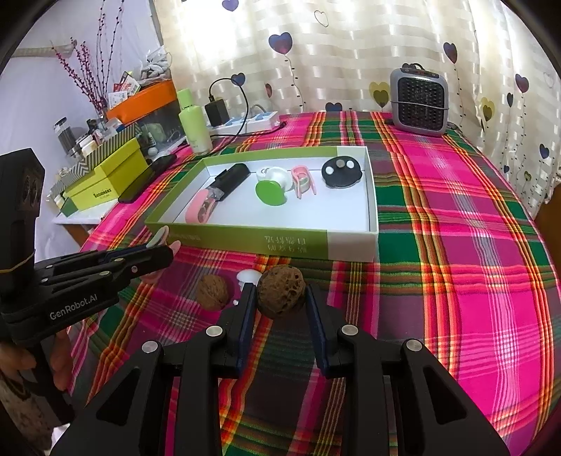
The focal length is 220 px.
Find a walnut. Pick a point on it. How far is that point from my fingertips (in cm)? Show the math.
Where the fingertips would meet: pixel (280, 294), depth ≈ 12.9 cm
Walnut: pixel (281, 291), depth ≈ 10.6 cm
Ahead = object depth - fingertip depth = 10.6 - 12.9 = -2.3 cm
Right of the fingertips ≈ 0.0 cm
Down from the fingertips ≈ -0.8 cm
Straight-line distance = √(ahead² + right² + down²) = √((-2.3)² + 0.0² + (-0.8)²) = 2.4 cm
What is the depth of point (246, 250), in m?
0.195
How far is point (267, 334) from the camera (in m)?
0.142
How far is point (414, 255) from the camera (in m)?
0.157
